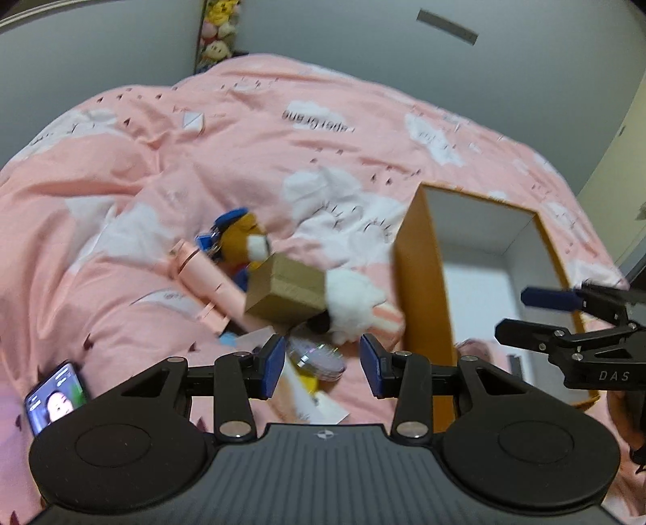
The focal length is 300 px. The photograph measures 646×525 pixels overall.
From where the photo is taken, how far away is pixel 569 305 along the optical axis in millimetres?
190

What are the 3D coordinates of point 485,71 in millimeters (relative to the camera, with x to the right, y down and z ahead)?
(1119, -1378, 1545)

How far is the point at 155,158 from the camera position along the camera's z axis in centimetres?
40.5

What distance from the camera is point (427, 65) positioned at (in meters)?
1.626

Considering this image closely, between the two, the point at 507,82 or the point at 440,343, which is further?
the point at 507,82

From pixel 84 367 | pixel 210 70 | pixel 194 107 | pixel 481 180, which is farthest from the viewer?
pixel 210 70

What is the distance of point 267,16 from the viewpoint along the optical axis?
1505 millimetres

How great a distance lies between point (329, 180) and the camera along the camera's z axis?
1.491 feet

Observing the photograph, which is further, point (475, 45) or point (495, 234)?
point (475, 45)

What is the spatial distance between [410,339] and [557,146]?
97.53 inches

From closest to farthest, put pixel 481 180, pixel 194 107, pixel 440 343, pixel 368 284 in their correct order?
pixel 440 343
pixel 368 284
pixel 194 107
pixel 481 180

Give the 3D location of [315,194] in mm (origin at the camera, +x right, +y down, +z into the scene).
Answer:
(-14, -109, 435)

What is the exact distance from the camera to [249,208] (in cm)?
39.5

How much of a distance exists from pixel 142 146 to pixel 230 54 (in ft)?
6.341

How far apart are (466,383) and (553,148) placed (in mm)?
2648

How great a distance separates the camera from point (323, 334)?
0.323 m

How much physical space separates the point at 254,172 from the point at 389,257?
23.0 centimetres

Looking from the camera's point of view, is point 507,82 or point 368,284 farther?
point 507,82

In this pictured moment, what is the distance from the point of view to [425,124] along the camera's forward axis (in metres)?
0.817

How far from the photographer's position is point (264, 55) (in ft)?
3.457

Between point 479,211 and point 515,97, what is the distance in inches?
79.83

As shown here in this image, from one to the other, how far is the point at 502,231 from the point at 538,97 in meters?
2.074

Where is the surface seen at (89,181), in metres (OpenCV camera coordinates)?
(-0.270, -0.102, 0.259)
